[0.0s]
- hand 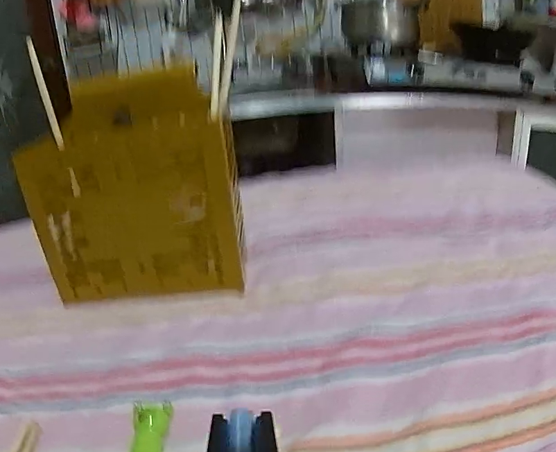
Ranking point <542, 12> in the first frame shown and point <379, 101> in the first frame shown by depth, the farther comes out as point <542, 12> in the first frame shown.
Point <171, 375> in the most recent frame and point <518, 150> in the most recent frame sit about 51 inches from each other.
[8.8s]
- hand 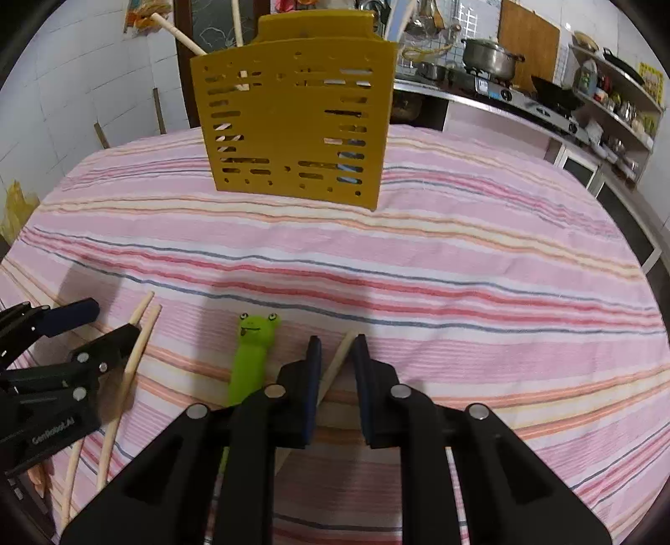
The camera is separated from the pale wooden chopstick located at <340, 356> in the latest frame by 5 inches.
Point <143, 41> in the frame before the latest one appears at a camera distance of 55 inches.
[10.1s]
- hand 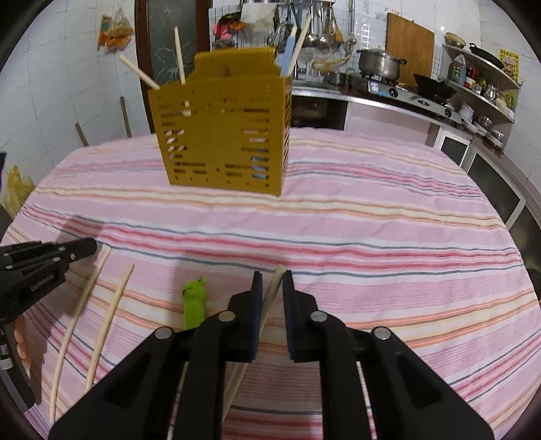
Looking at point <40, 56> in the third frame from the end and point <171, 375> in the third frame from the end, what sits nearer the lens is point <171, 375> in the third frame from the end.
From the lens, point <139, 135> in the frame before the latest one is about 43 inches away.
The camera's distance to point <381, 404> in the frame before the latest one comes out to 3 inches.
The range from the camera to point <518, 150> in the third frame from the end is 46 inches.
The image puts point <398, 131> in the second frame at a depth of 12 inches.
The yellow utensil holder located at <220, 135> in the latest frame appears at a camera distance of 8 inches.
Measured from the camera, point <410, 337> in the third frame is 4 inches away.
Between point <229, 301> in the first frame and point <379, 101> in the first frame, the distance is 35 inches.
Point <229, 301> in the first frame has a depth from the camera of 12 inches.
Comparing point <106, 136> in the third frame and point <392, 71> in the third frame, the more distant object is point <106, 136> in the third frame.
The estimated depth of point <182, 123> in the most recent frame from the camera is 8 inches.
